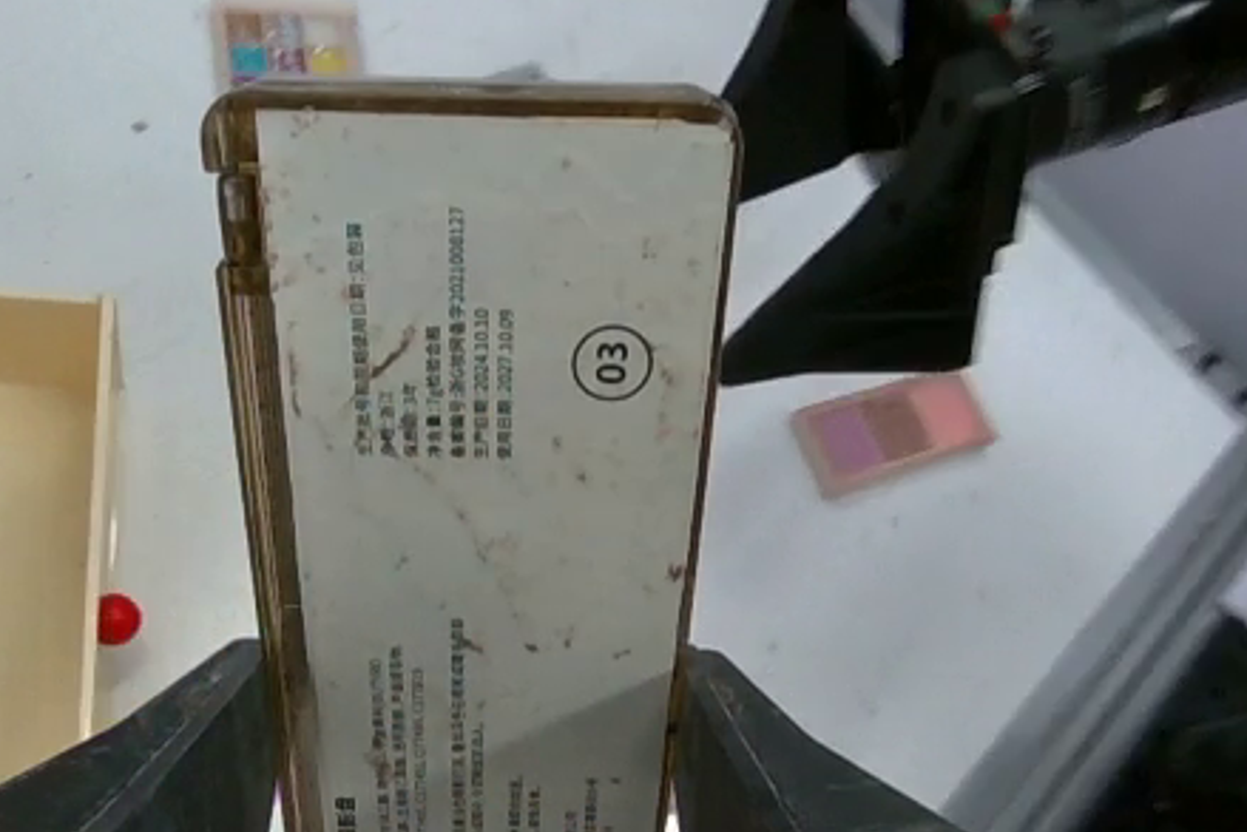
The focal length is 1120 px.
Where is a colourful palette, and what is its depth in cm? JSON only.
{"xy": [265, 38], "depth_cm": 54.3}
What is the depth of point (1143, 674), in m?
0.559
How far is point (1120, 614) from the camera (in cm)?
56.9
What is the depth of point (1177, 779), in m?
0.509
